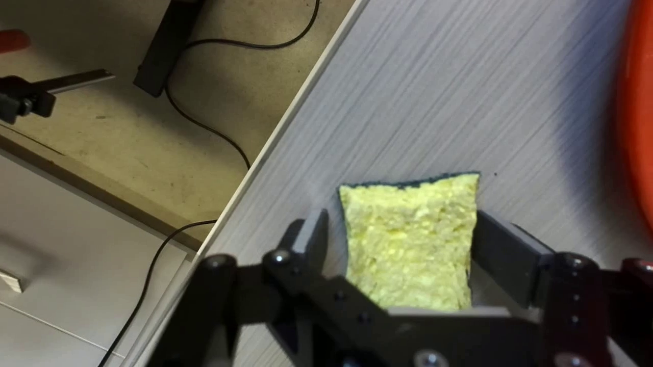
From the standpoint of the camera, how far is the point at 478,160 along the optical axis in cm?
14.7

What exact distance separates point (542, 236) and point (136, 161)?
1.235m

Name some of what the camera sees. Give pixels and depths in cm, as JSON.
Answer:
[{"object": "sponge", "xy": [408, 239], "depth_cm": 14.9}]

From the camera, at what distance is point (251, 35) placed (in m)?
1.049

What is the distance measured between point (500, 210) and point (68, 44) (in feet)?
4.073

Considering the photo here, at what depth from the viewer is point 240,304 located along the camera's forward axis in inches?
4.36

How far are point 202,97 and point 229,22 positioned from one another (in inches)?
8.97

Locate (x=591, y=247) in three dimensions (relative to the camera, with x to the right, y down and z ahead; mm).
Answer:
(115, 28, 162)

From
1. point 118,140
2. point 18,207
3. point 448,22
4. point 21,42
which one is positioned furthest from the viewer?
point 118,140

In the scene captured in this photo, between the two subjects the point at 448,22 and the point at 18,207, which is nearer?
the point at 448,22

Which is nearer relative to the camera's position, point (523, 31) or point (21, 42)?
point (523, 31)

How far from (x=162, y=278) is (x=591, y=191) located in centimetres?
108.4

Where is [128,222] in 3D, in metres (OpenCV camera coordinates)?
(-0.603, 0.119, 1.140)

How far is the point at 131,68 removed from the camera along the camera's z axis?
1067mm

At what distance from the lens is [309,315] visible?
0.314 feet

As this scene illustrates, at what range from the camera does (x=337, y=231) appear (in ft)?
0.524

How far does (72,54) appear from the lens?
1044mm

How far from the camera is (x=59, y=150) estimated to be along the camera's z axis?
3.812 ft
